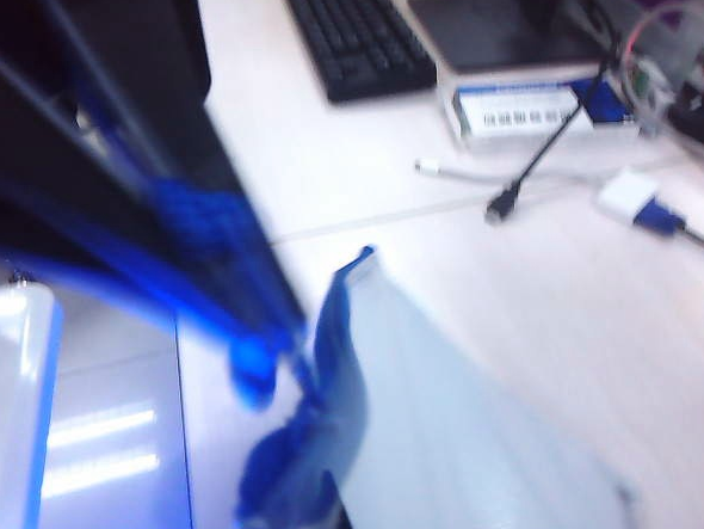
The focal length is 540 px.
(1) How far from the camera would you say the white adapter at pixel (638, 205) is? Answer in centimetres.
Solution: 51.2 cm
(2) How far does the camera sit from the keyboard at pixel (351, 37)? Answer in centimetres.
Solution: 70.7 cm
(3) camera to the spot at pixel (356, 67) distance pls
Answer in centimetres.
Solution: 66.4 cm
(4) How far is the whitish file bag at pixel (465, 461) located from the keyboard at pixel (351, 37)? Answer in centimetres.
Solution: 55.5 cm
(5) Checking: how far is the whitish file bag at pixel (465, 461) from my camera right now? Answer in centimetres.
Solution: 35.6 cm
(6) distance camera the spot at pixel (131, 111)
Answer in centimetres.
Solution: 7.1 cm
